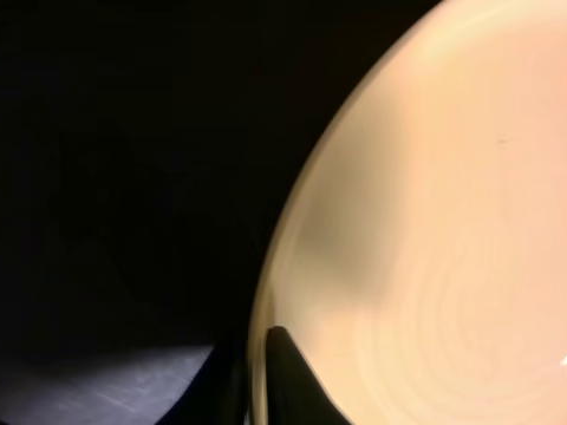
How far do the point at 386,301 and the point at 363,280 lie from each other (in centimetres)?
1.0

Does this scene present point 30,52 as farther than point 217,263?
No

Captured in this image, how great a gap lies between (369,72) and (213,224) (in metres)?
0.053

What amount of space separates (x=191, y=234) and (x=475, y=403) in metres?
0.107

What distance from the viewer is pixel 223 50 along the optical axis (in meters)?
0.082

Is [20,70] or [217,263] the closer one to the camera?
[20,70]

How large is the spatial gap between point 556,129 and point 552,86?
0.46 inches

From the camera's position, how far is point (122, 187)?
0.079m

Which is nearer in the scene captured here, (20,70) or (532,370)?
(20,70)

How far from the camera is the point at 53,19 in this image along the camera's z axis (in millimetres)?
68

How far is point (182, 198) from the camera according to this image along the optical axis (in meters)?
0.085

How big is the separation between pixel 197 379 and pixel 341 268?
48 mm

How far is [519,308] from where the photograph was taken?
122 millimetres

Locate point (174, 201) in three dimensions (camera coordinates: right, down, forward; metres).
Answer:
(-0.025, -0.003, 0.084)

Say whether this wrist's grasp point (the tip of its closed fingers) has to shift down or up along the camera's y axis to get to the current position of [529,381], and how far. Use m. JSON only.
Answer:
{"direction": "down", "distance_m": 0.022}

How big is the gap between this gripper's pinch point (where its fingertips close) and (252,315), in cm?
0.8

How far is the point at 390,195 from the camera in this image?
10.0 cm

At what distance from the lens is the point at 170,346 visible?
0.300ft

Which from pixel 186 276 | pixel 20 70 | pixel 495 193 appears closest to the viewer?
pixel 20 70

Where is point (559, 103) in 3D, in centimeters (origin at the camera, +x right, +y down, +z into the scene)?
(7.4, -2.9, 10.9)

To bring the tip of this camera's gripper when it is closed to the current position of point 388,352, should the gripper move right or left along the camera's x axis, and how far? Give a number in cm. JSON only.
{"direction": "right", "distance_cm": 3.8}

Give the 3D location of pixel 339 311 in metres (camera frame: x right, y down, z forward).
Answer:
(0.015, 0.026, 0.103)

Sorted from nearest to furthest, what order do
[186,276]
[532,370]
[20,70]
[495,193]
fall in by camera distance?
[20,70]
[186,276]
[495,193]
[532,370]

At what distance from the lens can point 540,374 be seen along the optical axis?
0.134m

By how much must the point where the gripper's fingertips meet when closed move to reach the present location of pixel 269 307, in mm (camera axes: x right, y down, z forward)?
(6, -10, 4)

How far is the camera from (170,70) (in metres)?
0.078
